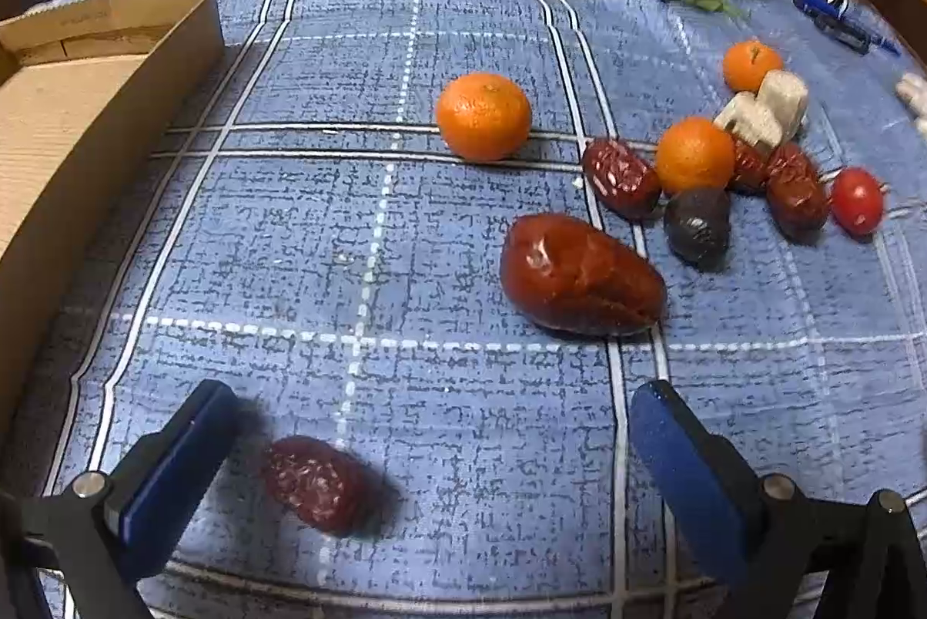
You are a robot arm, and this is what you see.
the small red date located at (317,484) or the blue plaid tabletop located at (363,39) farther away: The blue plaid tabletop.
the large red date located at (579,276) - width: 2.8 cm.
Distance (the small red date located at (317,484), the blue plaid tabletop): 19.1 cm.
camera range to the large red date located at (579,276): 10.8 cm.
